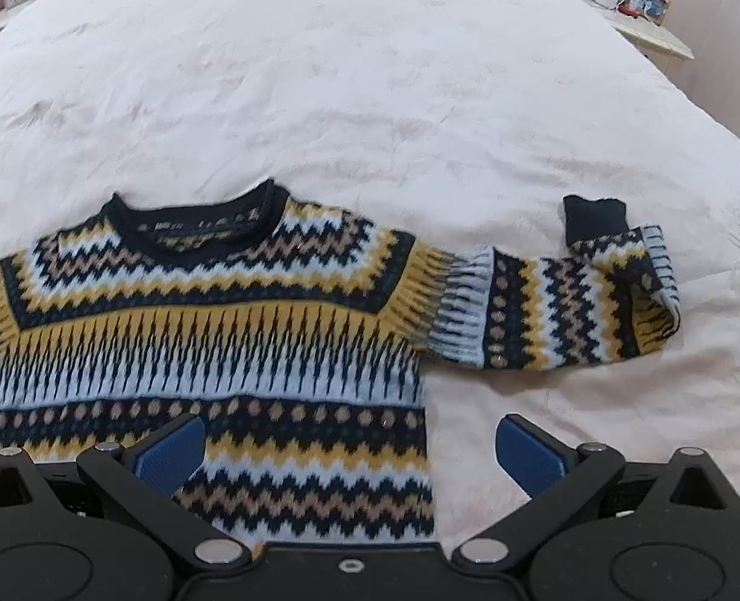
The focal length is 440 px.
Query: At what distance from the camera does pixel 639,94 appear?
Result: I'd estimate 0.681 m.
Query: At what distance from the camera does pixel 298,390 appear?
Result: I'd estimate 0.328 m.
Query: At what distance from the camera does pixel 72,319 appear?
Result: I'd estimate 0.344 m.
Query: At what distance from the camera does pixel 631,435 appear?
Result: I'd estimate 0.315 m.
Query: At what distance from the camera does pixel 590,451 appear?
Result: I'd estimate 0.085 m.
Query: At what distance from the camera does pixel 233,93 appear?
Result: I'd estimate 0.548 m.
